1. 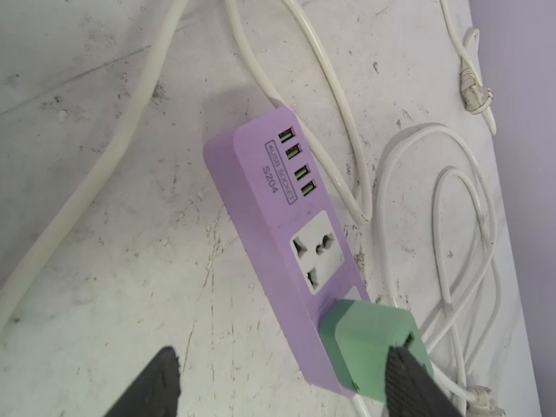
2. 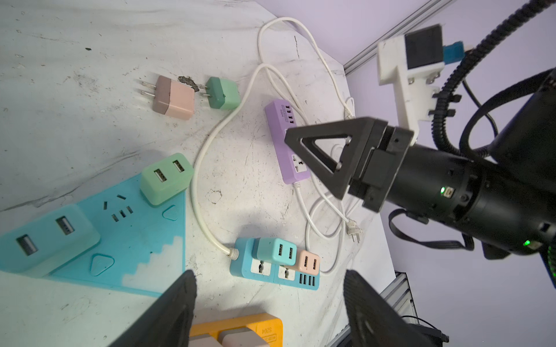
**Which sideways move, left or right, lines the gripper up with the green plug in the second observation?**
left

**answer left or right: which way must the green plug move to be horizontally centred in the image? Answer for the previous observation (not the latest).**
left

